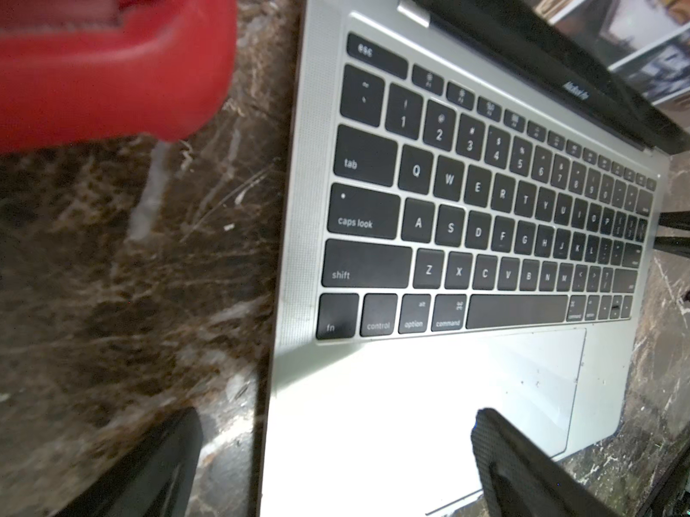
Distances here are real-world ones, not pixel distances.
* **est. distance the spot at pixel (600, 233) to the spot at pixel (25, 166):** 0.278m
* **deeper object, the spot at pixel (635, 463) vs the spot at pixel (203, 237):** the spot at pixel (635, 463)
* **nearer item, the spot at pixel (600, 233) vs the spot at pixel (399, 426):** the spot at pixel (399, 426)
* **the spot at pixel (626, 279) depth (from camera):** 0.228m
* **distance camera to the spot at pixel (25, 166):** 0.069m
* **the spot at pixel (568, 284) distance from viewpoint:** 0.187m
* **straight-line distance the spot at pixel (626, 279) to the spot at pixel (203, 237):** 0.293m
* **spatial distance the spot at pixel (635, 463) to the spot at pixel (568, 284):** 0.299m
